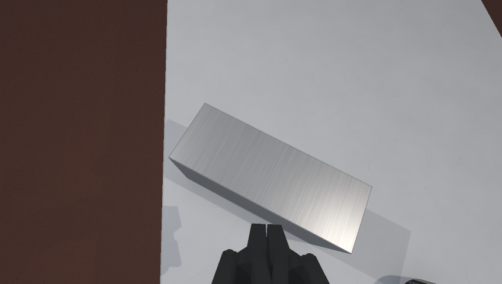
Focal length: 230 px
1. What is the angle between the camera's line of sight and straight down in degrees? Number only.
20
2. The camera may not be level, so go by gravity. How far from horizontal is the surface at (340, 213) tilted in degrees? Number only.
0
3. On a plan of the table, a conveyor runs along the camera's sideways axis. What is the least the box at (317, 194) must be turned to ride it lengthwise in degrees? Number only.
27
